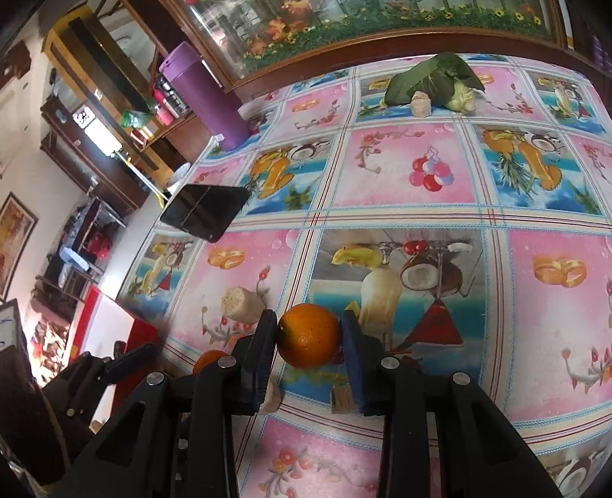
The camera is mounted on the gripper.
closest between the orange at 307,336 and the spot at pixel 318,69 = The orange at 307,336.
range offset the spot at pixel 295,262 behind the spot at pixel 468,260 = 6.1 cm.
the spot at pixel 226,147 vs the spot at pixel 146,304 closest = The spot at pixel 146,304.
the spot at pixel 485,395 distance from viewpoint = 5.2 cm.
sensor-to-spot at pixel 292,156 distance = 28.9 cm.
